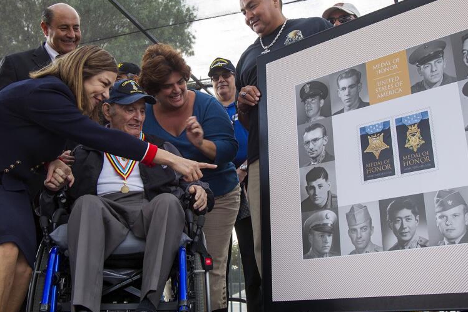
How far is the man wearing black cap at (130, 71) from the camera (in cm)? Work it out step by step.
Edges: (118, 71), (140, 71)
Actual span ≈ 15.4 cm
Span in pixels = 140 - 118 = 22 px
Focal length ≈ 550 px
Distance = focal length · actual span / span in pixels = 550 · 15.4 / 22 = 385.0 cm
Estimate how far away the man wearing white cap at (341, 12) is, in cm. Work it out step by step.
Edges: (322, 18), (354, 5)
Actual span ≈ 24.7 cm
Span in pixels = √((354 - 322)² + (18 - 5)²) = 35 px
Distance = focal length · actual span / span in pixels = 550 · 24.7 / 35 = 388.1 cm
